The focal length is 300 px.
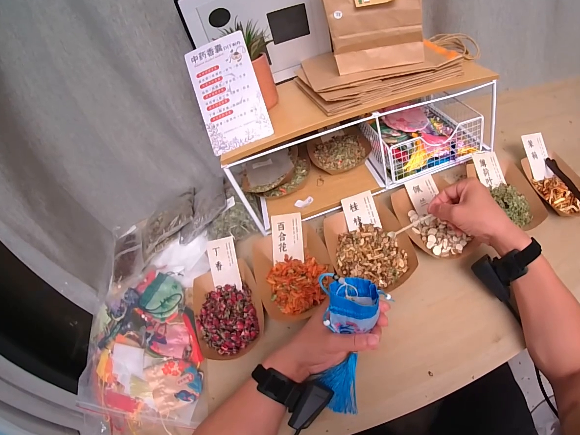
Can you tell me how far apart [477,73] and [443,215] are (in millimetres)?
290

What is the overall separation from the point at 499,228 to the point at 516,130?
16.78 inches

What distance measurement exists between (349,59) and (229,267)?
403 millimetres

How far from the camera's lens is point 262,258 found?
1.687 feet

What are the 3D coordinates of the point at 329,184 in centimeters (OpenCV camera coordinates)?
(7.6, -6.3, 57.2)

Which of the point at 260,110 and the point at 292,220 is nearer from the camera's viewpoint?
the point at 260,110

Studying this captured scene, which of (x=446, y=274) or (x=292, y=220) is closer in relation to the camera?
(x=446, y=274)

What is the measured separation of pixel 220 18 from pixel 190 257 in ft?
1.493

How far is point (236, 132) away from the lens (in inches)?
17.49

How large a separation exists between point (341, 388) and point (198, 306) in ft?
0.874

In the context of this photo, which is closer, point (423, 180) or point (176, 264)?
point (423, 180)

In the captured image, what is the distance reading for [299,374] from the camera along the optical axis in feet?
1.126

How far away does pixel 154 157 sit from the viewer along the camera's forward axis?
2.067 ft

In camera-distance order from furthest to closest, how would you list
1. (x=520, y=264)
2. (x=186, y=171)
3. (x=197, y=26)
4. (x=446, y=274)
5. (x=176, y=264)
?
1. (x=186, y=171)
2. (x=176, y=264)
3. (x=197, y=26)
4. (x=446, y=274)
5. (x=520, y=264)

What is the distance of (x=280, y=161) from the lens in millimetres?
579

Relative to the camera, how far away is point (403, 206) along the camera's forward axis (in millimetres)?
492

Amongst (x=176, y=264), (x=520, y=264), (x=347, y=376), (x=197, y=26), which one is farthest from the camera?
(x=176, y=264)

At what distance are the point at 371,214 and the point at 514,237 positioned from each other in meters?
0.245

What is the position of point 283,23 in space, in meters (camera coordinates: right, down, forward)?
(-0.032, -0.374, 0.499)

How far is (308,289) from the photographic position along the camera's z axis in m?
0.446

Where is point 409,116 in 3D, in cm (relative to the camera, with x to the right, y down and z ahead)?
(24.2, -21.2, 56.3)

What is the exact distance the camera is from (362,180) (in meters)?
0.555

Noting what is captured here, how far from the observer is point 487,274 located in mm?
341
